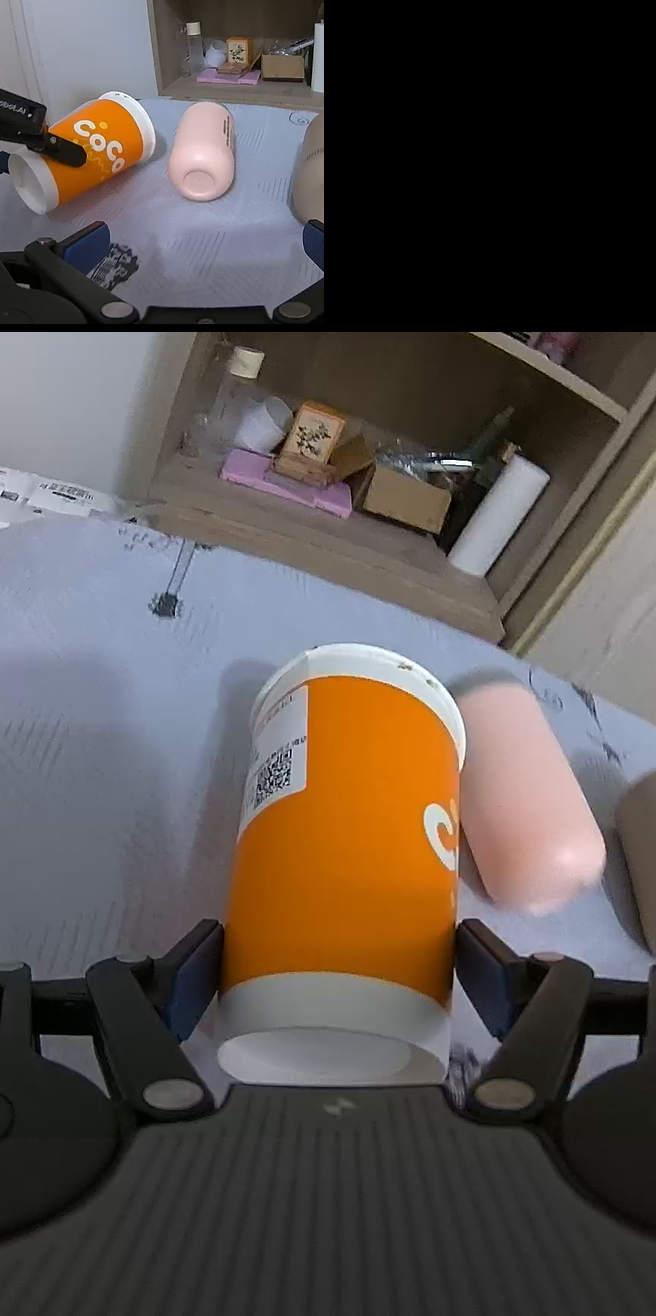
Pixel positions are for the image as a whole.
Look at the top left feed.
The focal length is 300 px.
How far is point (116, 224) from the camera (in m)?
0.253
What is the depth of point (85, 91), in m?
1.298
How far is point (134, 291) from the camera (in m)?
0.194
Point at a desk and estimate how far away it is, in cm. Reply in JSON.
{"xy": [229, 239], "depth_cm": 23.4}
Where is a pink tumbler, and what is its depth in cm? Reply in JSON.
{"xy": [205, 155], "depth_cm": 24.9}
